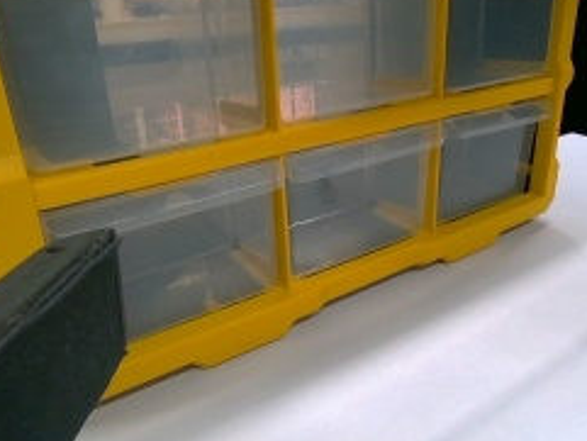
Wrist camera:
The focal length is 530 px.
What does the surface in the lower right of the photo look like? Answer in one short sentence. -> It is a plain white surface.
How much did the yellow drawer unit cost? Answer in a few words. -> Can't tell from the photo.
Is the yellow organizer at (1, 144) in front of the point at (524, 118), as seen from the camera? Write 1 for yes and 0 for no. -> 1
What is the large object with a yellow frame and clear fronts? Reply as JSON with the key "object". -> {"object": "drawer organizer"}
